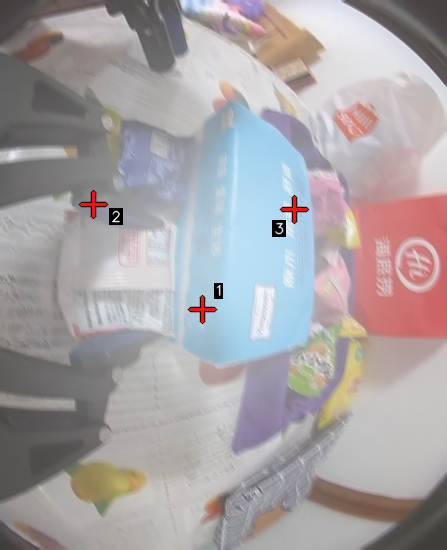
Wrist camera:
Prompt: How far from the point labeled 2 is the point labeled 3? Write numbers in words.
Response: four inches

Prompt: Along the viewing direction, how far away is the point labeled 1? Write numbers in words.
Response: four inches

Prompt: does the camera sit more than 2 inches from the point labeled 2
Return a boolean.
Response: true

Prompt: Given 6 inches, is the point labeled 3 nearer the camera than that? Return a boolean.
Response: true

